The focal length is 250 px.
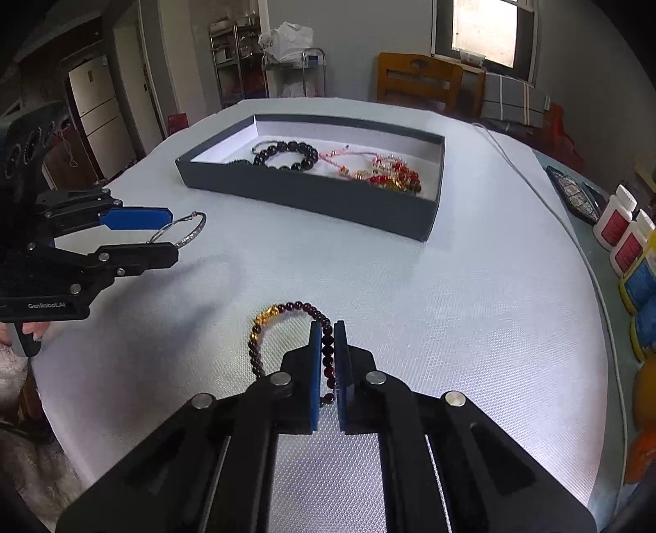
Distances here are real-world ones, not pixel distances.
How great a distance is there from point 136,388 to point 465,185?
37.5cm

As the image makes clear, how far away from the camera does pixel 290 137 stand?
0.348m

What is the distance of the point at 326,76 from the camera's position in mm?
1069

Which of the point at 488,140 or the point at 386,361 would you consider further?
the point at 488,140

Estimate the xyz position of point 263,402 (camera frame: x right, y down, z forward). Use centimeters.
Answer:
(-1.8, 3.9, 6.5)

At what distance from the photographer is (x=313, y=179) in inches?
7.74

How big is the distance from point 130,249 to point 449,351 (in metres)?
0.201

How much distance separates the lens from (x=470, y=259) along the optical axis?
0.184 m

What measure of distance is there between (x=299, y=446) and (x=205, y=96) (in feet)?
9.085

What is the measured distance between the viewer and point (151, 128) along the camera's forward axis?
2.271m

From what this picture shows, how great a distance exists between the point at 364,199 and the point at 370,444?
0.168 metres

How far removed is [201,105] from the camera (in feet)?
6.155

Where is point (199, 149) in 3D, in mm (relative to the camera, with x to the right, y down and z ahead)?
(-166, -158, 276)

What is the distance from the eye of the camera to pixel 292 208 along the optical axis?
0.764 ft

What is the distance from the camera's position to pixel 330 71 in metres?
1.037

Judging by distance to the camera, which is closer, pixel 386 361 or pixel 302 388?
pixel 302 388

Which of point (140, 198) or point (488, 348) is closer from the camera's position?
point (488, 348)

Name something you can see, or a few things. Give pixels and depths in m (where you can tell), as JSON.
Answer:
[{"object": "box", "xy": [312, 193], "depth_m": 0.209}, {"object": "dark red bead bracelet", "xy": [295, 306]}, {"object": "white cable", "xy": [543, 199]}]
